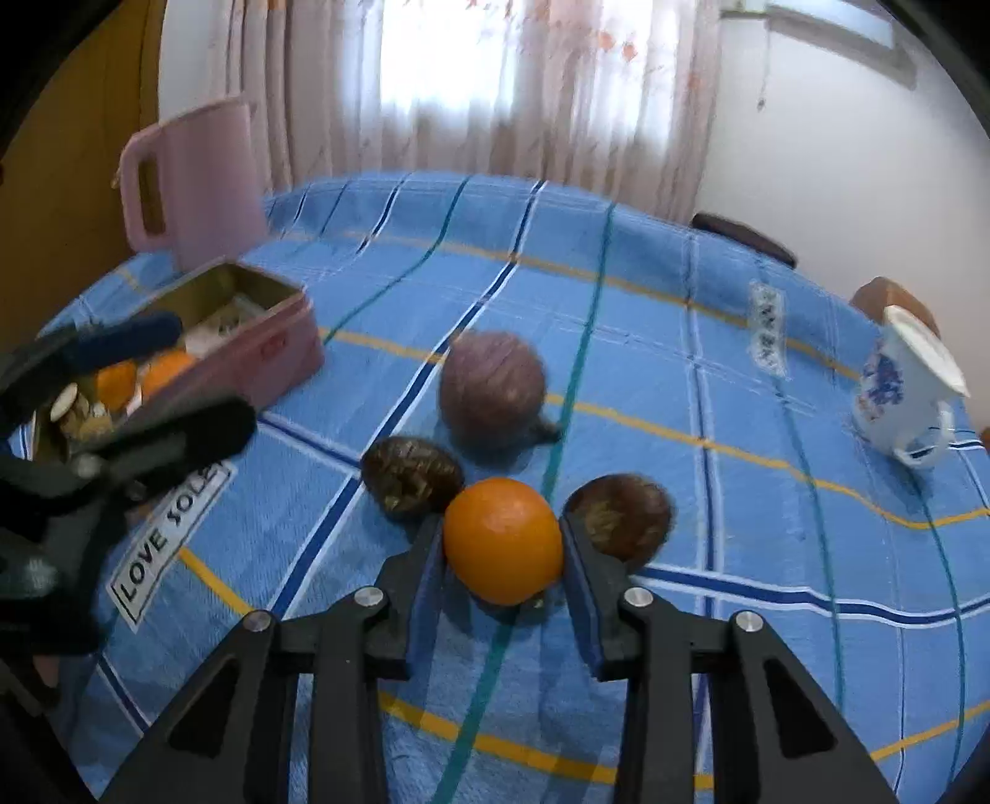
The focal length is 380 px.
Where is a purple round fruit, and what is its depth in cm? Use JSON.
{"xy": [492, 386], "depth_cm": 14.3}
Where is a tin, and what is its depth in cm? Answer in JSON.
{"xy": [271, 345], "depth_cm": 16.8}
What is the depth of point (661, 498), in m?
0.119
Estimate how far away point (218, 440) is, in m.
0.076
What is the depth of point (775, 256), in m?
1.325
